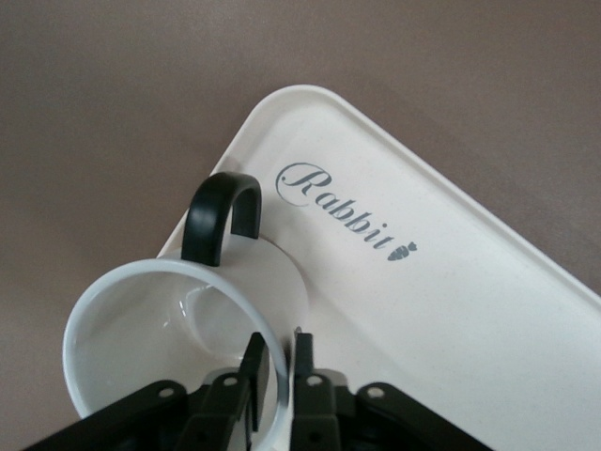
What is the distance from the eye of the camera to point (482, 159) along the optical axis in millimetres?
191

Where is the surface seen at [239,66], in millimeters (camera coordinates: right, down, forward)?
(-36, -91, 203)

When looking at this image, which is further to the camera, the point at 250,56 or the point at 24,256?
the point at 24,256

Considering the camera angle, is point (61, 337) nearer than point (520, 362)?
No

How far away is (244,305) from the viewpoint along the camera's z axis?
13.6 centimetres

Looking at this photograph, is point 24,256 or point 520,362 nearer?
point 520,362

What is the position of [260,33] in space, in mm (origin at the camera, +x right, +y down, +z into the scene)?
(-24, -107, 198)

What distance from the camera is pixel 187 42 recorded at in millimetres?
205

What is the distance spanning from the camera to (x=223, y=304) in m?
0.210

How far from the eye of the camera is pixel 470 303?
203mm

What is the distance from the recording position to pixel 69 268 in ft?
0.801

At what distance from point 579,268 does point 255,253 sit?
17.2 cm

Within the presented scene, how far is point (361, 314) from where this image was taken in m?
0.214

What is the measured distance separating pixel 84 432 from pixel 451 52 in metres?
0.215

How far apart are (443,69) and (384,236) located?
92 mm

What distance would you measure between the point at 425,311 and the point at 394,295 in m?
0.020

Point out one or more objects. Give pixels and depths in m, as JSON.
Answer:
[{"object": "cream tray", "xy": [451, 310], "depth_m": 0.205}, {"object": "white cup", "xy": [142, 329], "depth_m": 0.184}]

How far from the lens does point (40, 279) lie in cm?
24.9
